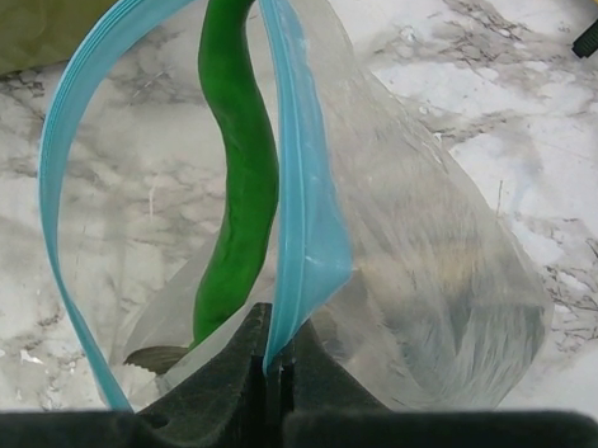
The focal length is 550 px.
The spot at pixel <220, 37> is how far from the camera? Measure in cm. Roughly is fine. That's 16cm.
How far into the scene is the spot at pixel <212, 126>, counting from the camera? Measure in cm. Roughly is fine. It's about 37cm away.
What is the true 3D distance from the spot at pixel <568, 174> to the spot at pixel <39, 302>? Measure in cm. Roughly is fine. Roughly 35cm.
Guess how far the spot at pixel <18, 217> is from the lens. Measure in cm. Roughly is fine. Depth: 38cm.
Estimate the distance from the camera to the spot at pixel <73, 278>. Measure in cm. Roughly is fine. Estimated at 37cm.
Give the 3D distance separating the spot at pixel <220, 37> and the spot at pixel <18, 217>. Measure in cm. Roughly is fine. About 29cm.
